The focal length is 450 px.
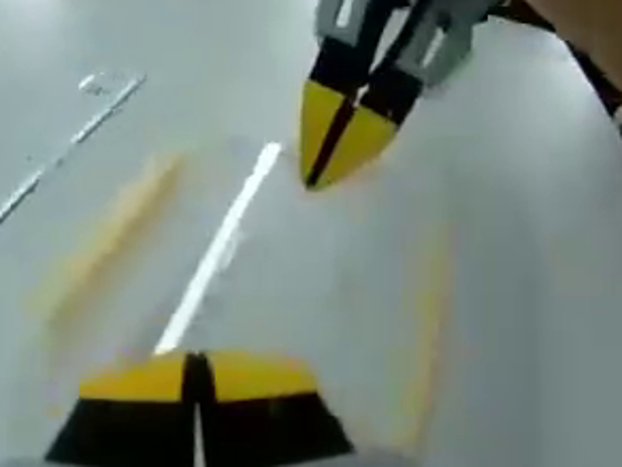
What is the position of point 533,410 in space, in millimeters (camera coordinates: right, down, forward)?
(141, 111, 236)

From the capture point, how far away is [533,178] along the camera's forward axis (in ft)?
1.254

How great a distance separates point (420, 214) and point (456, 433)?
0.545ft

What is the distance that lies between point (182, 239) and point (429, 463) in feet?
0.685

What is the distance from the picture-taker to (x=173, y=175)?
0.330m

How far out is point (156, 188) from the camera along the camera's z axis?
0.319 metres

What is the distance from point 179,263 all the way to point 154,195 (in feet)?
0.221

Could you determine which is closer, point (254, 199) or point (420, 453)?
point (420, 453)

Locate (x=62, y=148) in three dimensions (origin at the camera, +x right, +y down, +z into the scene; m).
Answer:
(-0.209, -0.068, 0.335)

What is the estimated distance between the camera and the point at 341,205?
13.04 inches

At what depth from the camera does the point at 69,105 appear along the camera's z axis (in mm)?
378

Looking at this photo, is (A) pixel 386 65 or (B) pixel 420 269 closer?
(A) pixel 386 65

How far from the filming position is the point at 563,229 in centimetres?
34.1

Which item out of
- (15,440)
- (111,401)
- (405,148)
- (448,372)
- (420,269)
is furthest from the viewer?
(405,148)

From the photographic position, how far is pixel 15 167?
310mm

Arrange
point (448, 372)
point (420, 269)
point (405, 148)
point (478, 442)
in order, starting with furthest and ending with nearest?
point (405, 148)
point (420, 269)
point (448, 372)
point (478, 442)

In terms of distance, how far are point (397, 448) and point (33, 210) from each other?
0.290 m

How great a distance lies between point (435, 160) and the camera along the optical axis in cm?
38.2

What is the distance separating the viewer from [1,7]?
0.554 m

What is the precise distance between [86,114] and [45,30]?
0.256 meters

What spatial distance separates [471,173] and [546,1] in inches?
7.11

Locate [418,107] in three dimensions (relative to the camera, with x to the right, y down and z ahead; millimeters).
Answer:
(114, -121, 439)

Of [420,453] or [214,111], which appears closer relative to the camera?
[420,453]
